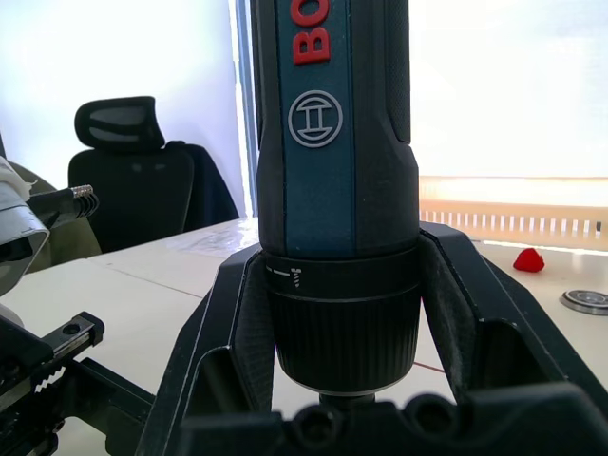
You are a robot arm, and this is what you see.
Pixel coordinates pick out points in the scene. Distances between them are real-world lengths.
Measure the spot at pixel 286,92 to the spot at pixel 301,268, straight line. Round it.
The distance is about 0.04 m.

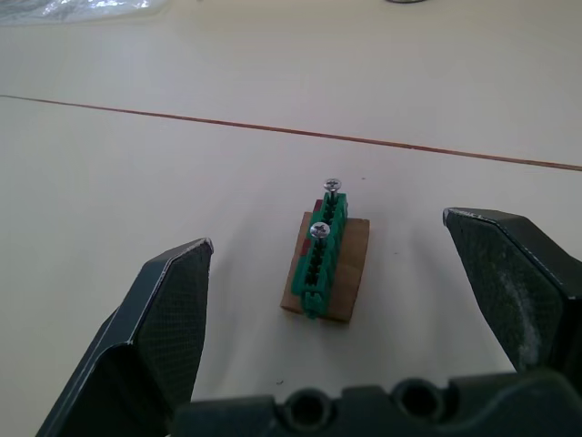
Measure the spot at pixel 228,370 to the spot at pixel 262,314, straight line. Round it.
The distance is about 0.02 m.

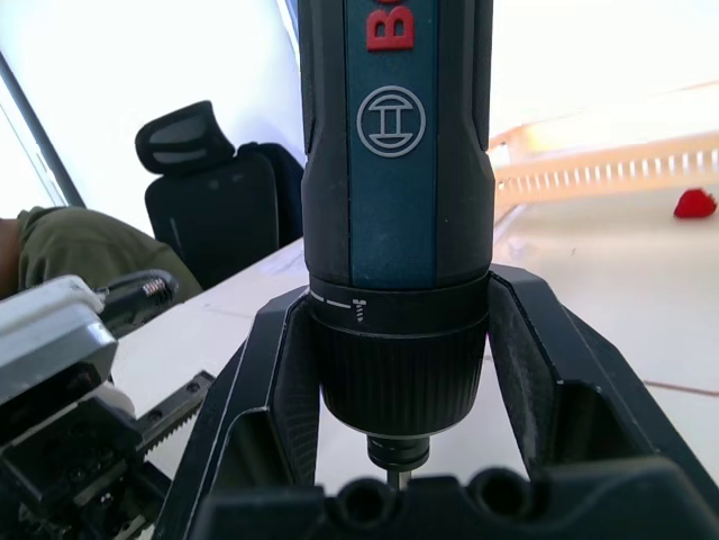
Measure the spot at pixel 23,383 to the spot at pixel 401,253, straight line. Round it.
The distance is about 0.11 m.

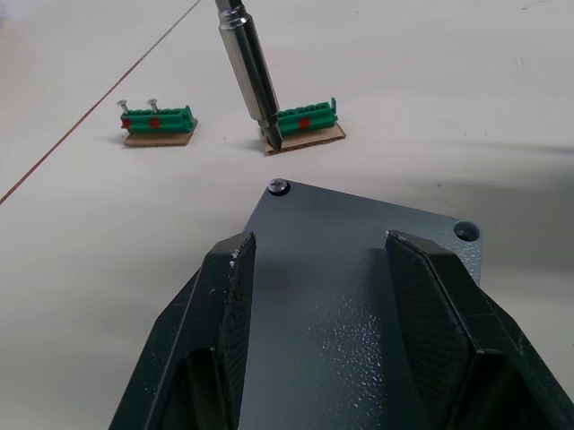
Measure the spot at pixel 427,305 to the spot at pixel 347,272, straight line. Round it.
The distance is about 0.03 m.

